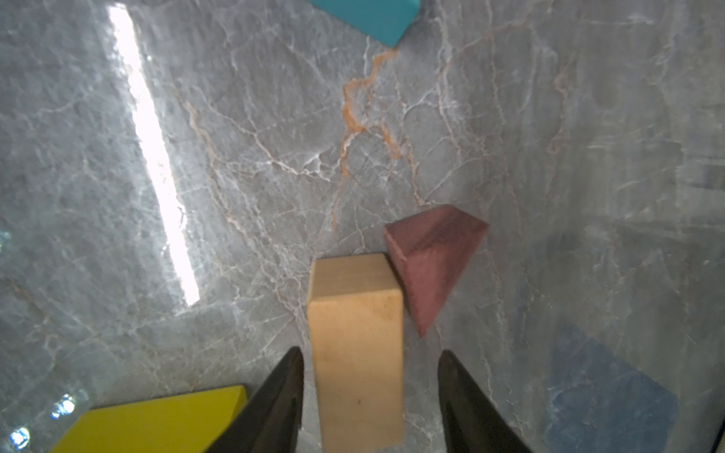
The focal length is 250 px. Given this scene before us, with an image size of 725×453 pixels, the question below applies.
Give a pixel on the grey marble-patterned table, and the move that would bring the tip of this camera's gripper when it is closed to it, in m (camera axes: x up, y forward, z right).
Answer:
[235, 156], offset (0.071, -0.007, -0.046)

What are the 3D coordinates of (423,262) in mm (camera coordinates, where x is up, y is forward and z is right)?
(-12, 78, 17)

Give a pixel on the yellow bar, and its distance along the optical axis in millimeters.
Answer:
(156, 419), 97 millimeters

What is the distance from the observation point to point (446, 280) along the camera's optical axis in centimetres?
8.2

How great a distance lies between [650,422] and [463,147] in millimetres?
232

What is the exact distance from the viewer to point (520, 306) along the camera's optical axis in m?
0.13

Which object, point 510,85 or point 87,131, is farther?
point 510,85

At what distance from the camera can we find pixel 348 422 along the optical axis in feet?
0.28

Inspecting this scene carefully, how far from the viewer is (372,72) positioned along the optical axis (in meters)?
0.09

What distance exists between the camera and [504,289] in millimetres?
124

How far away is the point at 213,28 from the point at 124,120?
0.04 metres

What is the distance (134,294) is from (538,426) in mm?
217

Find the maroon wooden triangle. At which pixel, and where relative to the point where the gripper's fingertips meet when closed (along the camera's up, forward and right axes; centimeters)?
(431, 267), offset (3.7, -1.6, 1.9)

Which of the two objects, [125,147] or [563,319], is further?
[563,319]

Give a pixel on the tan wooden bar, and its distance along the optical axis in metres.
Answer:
(355, 333), 0.079 metres

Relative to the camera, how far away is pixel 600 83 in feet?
0.35

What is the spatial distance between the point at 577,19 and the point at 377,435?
16.3 cm

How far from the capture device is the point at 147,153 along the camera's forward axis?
8.4 centimetres

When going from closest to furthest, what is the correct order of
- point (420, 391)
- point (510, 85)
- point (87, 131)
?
point (87, 131)
point (510, 85)
point (420, 391)

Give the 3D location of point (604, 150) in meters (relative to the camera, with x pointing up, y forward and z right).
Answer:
(0.029, 0.115, 0.107)

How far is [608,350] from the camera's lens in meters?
0.15
